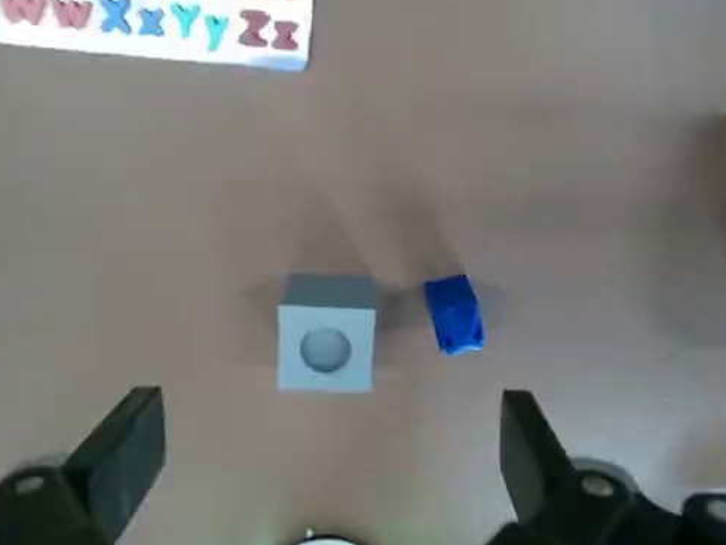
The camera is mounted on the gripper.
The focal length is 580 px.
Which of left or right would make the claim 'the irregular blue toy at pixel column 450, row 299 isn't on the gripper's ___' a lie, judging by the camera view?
Right
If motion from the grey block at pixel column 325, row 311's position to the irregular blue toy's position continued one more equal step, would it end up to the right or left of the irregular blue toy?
Right
